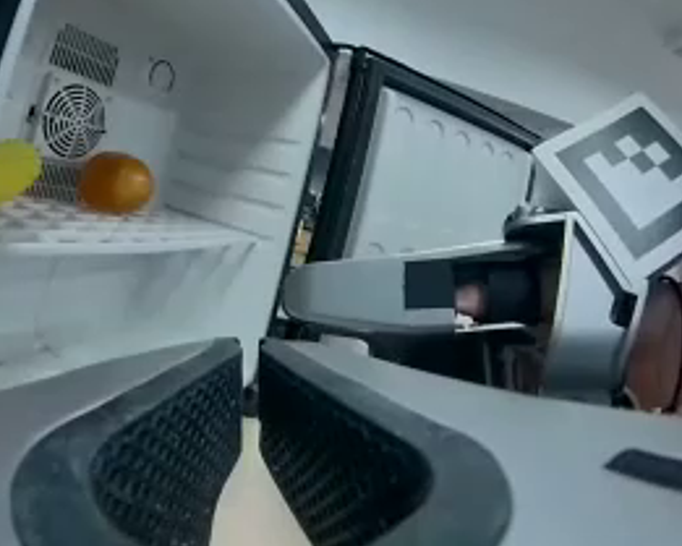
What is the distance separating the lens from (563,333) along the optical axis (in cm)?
13.8

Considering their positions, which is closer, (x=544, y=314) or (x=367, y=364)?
(x=367, y=364)

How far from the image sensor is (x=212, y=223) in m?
0.481

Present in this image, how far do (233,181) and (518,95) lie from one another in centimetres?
320.0

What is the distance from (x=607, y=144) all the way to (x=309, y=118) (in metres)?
0.346

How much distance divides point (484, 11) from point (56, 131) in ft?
10.928

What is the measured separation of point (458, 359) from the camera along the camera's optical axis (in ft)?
0.547

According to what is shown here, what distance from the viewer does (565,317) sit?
13.9cm

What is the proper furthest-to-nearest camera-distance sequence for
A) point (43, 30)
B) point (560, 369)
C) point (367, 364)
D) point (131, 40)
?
point (131, 40)
point (43, 30)
point (560, 369)
point (367, 364)

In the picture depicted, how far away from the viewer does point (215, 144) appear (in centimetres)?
46.5

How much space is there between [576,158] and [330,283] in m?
0.112

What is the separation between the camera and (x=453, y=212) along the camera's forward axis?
568 mm

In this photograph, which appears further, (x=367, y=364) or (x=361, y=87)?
(x=361, y=87)

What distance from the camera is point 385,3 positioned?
8.157ft

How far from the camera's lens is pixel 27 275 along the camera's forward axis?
34.1 centimetres

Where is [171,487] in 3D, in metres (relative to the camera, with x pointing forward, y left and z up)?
(0.088, 0.036, -0.052)

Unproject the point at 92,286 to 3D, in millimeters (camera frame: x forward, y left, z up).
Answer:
(434, 297, -32)

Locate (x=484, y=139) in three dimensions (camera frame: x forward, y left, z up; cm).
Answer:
(57.2, -22.1, 18.7)

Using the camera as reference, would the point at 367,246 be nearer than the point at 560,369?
No

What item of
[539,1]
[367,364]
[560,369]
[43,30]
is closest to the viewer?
[367,364]

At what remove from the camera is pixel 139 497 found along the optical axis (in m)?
0.076

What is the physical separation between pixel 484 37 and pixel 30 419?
343.9 cm

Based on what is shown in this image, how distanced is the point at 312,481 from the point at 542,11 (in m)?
3.797
